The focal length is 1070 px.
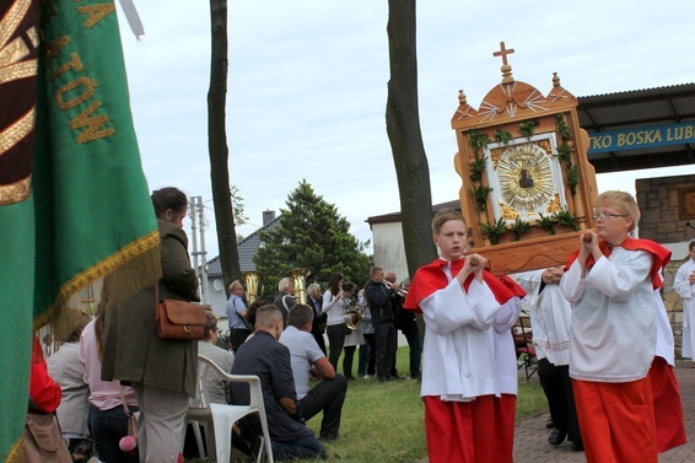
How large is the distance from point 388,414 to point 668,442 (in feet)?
16.8

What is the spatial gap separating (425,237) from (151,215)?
32.2 ft

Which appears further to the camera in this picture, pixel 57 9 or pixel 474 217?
pixel 474 217

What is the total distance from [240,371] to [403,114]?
14.6 feet

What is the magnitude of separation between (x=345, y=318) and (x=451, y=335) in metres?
11.7

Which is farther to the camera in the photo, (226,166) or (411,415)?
(226,166)

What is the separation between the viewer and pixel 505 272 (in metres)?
7.96

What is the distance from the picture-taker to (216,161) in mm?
15746

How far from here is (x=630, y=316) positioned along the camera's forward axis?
639 centimetres

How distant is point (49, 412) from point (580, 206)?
4.14 metres

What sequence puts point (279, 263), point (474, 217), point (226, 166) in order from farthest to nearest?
point (279, 263), point (226, 166), point (474, 217)

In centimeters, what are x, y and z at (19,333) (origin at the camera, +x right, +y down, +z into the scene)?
(-73, 23, 240)

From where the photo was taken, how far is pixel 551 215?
8002mm

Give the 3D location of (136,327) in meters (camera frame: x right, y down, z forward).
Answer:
(-1.34, 0.61, 6.86)

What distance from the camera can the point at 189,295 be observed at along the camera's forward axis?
7012mm

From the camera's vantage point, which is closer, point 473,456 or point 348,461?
point 473,456

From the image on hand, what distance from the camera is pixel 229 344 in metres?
17.1

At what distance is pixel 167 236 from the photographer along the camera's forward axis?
6.82 metres

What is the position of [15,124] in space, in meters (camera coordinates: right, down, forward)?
(-0.77, -0.25, 2.50)

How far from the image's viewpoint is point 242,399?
29.8 feet

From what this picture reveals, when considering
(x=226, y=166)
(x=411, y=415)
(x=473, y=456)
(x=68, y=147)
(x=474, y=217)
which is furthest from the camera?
(x=226, y=166)

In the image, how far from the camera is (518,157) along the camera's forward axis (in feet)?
27.0

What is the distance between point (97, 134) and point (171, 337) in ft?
13.8
